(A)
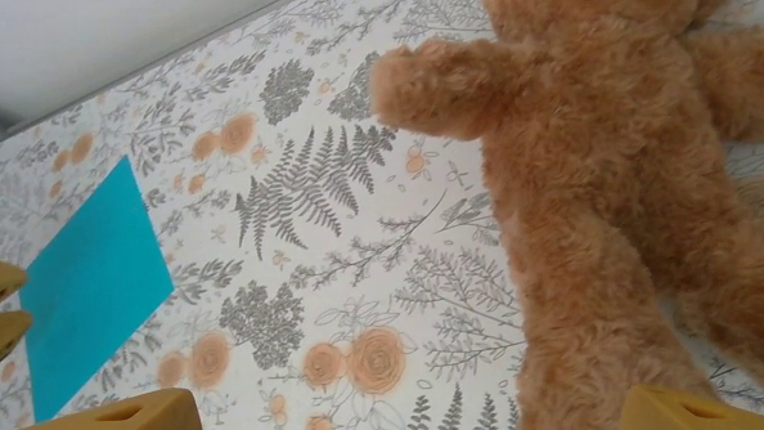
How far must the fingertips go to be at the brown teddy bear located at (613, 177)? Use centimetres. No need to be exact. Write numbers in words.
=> fourteen centimetres
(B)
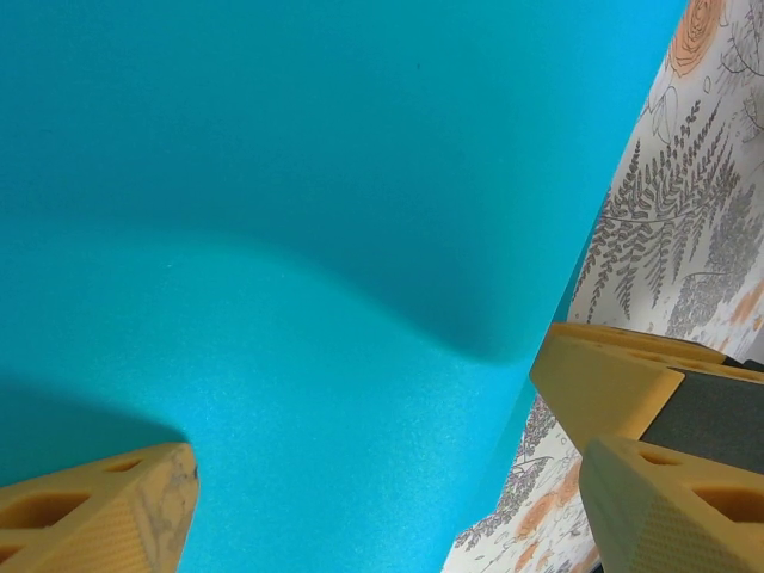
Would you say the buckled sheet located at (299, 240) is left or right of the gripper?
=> left
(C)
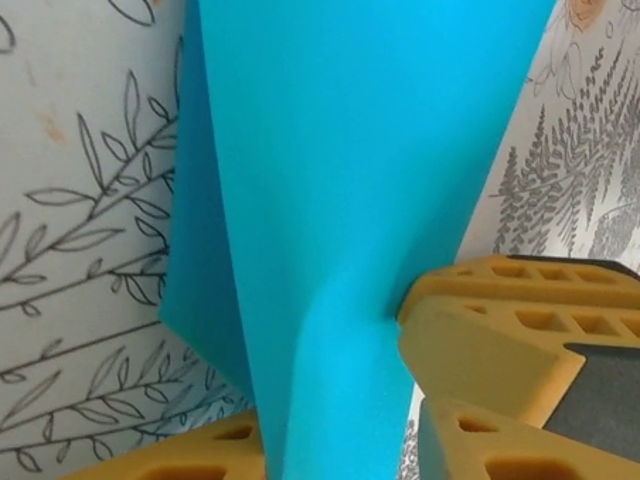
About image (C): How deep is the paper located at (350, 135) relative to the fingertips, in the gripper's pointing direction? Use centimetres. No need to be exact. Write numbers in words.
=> three centimetres
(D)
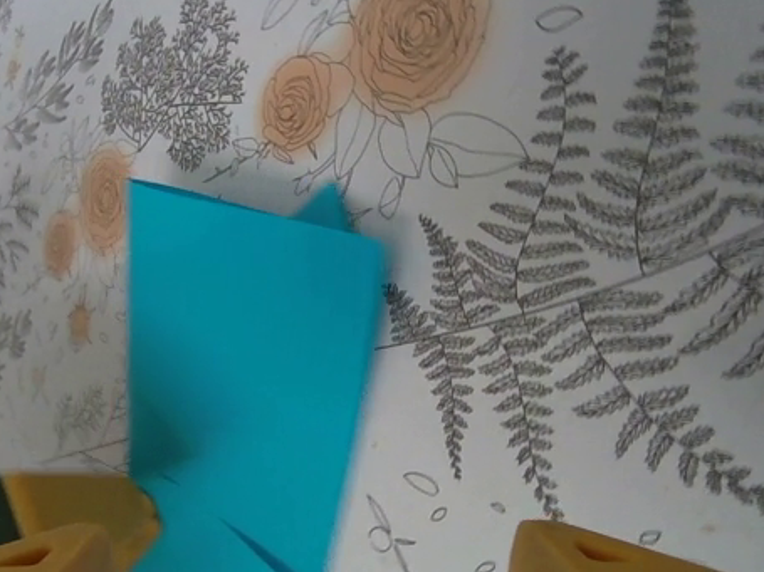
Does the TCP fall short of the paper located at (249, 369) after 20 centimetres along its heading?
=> no
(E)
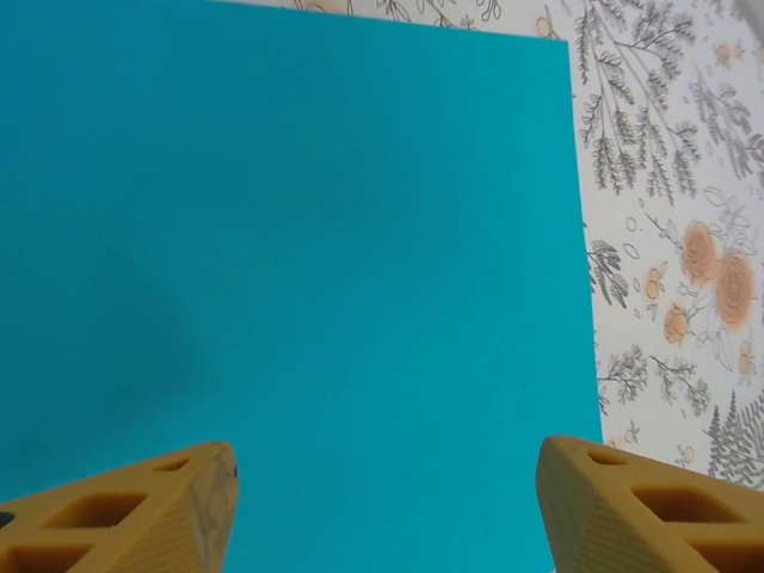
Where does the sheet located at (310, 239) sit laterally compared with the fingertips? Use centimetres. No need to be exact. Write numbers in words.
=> two centimetres left
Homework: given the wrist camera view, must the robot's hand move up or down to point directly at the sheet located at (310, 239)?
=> up
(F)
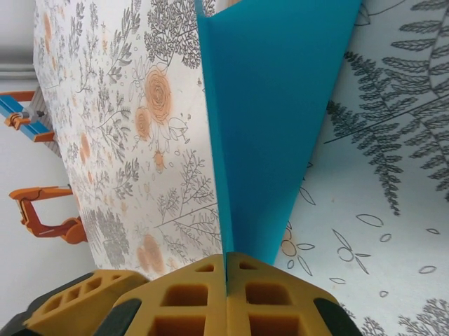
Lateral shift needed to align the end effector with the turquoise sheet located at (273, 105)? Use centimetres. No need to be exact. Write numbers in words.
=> two centimetres right
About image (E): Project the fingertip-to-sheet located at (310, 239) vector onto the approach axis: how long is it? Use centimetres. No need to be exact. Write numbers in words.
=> five centimetres
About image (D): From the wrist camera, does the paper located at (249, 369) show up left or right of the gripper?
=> left
